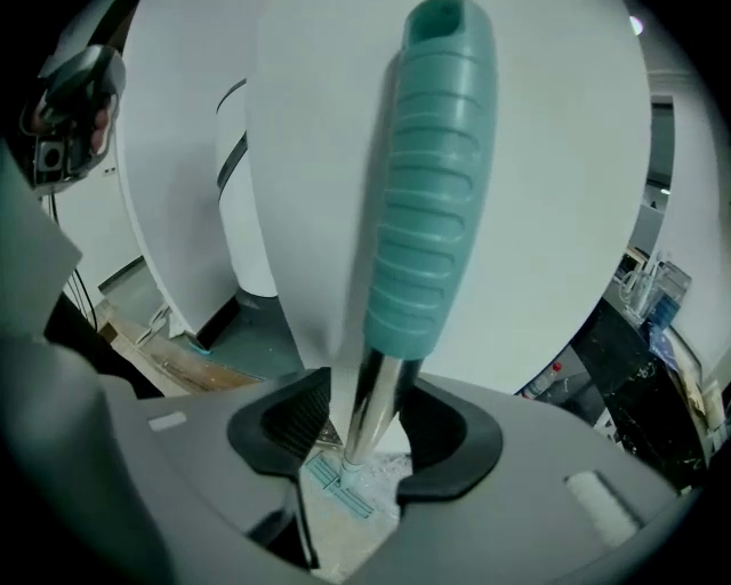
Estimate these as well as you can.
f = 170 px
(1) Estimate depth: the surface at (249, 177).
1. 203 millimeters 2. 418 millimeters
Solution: 2
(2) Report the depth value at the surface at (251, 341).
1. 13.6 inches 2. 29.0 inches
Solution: 2
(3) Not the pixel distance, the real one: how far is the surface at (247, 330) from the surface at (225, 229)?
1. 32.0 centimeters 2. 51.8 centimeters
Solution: 2
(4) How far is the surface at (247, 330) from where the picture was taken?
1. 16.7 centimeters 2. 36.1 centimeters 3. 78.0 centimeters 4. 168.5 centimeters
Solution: 3
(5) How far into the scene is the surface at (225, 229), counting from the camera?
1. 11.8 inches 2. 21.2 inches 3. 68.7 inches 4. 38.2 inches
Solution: 2
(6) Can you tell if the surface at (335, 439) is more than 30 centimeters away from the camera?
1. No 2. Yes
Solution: 2
